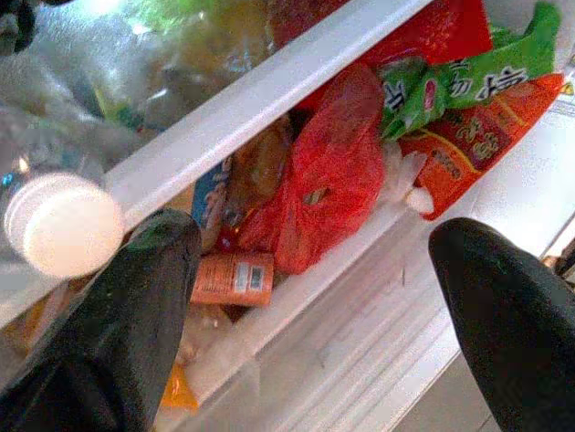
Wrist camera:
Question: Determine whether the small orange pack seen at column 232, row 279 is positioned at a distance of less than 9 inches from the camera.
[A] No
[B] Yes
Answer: [A] No

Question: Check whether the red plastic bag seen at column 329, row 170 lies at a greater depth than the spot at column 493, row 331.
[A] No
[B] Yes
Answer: [B] Yes

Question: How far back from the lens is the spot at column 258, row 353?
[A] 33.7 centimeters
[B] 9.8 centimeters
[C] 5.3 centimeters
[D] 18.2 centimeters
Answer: [A] 33.7 centimeters

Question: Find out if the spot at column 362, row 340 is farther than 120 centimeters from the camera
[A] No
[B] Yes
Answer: [A] No

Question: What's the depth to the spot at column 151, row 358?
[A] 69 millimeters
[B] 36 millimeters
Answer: [A] 69 millimeters

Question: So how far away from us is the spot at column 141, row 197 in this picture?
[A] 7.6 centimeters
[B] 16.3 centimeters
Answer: [B] 16.3 centimeters

